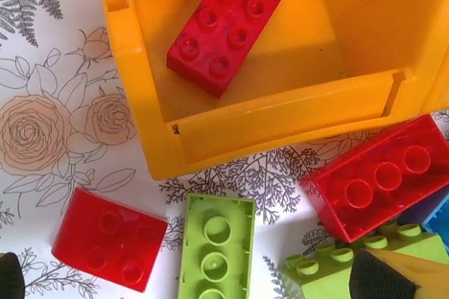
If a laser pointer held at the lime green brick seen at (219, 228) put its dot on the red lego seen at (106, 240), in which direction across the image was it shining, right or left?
Left.
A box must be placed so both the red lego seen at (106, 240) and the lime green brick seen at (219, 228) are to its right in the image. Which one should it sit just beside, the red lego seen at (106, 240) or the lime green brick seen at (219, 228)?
The red lego.
